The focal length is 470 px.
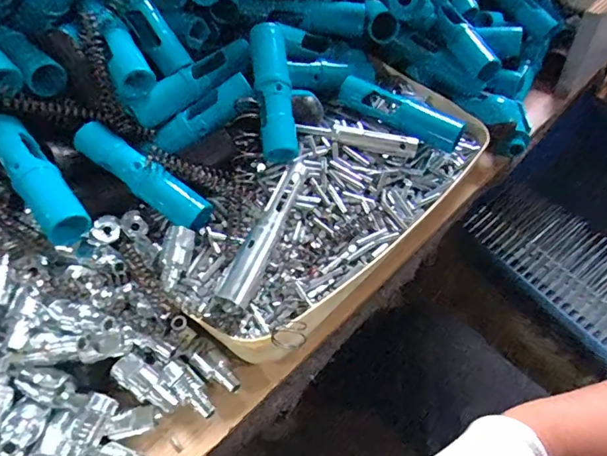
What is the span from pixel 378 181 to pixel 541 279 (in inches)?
15.41

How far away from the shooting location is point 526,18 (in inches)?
24.34

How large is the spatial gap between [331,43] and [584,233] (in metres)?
0.50

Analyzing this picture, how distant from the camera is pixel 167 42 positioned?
439mm

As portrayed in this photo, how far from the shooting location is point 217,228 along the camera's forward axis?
389 millimetres

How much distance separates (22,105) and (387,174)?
30.8 cm

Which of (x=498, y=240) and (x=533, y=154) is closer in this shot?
(x=498, y=240)

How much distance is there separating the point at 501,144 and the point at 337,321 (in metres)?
0.28

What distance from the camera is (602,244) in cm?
68.4

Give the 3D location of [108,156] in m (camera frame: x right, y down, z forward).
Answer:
(-0.161, -0.059, 0.403)

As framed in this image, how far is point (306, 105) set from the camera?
43.7cm

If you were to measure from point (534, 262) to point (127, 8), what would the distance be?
1.994 ft

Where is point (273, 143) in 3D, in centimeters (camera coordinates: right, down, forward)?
(-2.5, -7.2, 40.2)

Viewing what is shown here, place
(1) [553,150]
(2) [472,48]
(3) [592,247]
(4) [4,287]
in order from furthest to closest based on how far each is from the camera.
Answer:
(1) [553,150] > (3) [592,247] > (2) [472,48] > (4) [4,287]

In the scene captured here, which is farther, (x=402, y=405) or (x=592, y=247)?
(x=402, y=405)

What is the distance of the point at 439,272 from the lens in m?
0.81

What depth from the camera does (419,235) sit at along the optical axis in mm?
461

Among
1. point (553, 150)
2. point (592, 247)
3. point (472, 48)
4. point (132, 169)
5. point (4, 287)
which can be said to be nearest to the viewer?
point (4, 287)

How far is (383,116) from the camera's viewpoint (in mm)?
442

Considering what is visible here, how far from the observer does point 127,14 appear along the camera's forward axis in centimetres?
43.5

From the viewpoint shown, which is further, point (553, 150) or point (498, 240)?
point (553, 150)

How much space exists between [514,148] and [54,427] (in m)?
0.49

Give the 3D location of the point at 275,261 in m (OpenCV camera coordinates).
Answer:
(-0.022, 0.026, 0.368)
